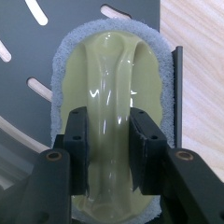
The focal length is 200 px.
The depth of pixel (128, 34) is 4.4 inches.
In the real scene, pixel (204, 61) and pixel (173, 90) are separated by 2.9 inches, point to point.
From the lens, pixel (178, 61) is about 4.3 inches away.
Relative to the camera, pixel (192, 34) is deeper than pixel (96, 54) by 2.8 inches.
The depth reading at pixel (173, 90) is 4.7 inches.
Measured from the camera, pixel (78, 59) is 4.4 inches away.
